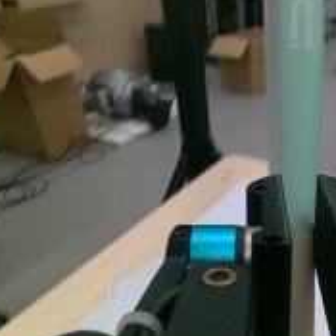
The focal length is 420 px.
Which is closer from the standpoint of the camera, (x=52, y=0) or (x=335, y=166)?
(x=335, y=166)

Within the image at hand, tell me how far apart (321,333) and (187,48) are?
43.35 inches

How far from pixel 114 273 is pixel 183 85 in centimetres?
97.8

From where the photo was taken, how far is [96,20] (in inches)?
117.13

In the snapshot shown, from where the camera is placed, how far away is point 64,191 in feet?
6.536

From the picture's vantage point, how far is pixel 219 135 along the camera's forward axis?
2.338m

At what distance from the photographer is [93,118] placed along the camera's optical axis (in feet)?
8.495

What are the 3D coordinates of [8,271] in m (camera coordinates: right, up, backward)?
(-0.528, -0.357, -1.545)

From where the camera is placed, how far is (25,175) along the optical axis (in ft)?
7.144

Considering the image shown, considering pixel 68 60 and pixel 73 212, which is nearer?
pixel 73 212

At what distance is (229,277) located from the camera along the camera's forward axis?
0.068 metres

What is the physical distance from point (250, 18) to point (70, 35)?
1570mm

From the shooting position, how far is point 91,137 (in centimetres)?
243.9

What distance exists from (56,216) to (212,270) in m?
1.812

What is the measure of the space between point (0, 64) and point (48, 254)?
2.999 ft

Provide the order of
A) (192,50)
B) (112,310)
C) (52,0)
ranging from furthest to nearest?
(52,0), (192,50), (112,310)

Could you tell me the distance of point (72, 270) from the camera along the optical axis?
1.498m

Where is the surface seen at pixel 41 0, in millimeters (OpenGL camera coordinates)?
(-699, 955, -2656)

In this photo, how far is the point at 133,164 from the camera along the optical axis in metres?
2.153

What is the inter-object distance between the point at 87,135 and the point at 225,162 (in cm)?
176.5

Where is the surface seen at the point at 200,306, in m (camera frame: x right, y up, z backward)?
(0.005, -0.021, -0.062)

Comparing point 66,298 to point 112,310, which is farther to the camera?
point 66,298

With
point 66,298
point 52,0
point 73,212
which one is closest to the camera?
point 66,298
